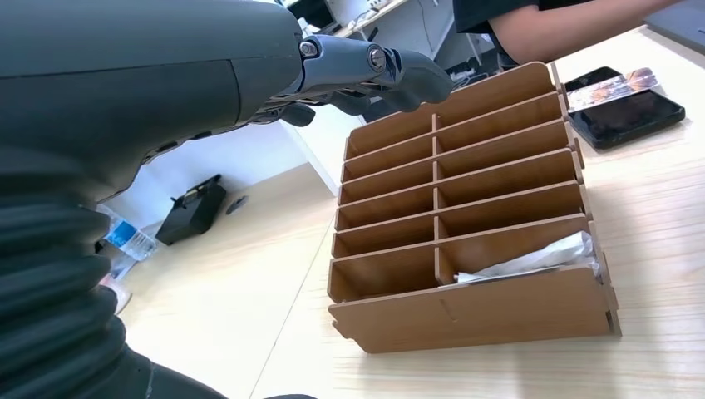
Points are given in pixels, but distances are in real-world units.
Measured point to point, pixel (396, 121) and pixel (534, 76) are 0.121 meters apart.
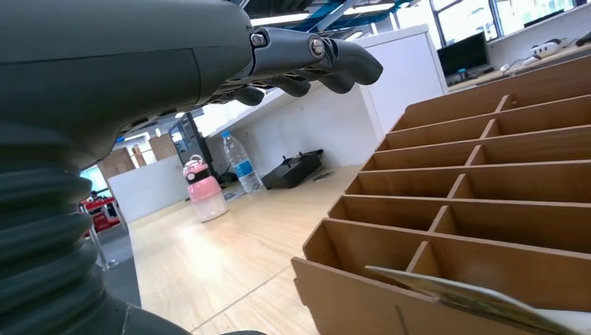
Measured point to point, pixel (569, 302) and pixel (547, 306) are 0.009 meters apart.
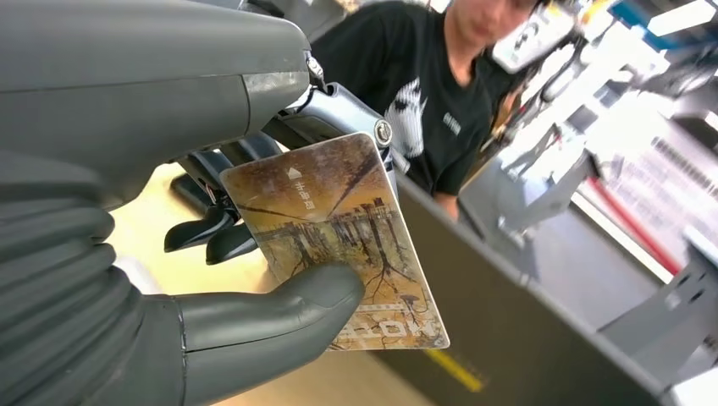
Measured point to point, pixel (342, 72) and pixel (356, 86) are 0.036 meters apart.
